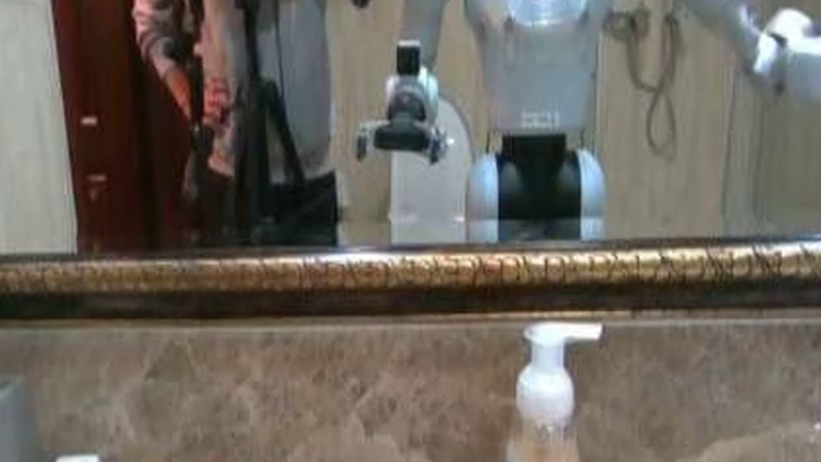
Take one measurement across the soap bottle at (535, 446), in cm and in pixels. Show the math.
Physical size ≈ 4.4 cm
Edge pixels: (508, 443), (578, 452)
Apparent size = √((578 − 508)² + (452 − 443)²) = 71 px
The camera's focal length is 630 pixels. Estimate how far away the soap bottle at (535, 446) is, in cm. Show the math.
Distance = focal length × physical size ÷ apparent size = 630 × 4.4 ÷ 71 = 39.0 cm
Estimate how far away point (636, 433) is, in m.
0.50
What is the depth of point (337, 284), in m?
0.50
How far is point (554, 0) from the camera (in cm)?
94.8
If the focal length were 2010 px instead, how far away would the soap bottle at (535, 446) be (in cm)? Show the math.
Distance = focal length × physical size ÷ apparent size = 2010 × 4.4 ÷ 71 = 124.6 cm
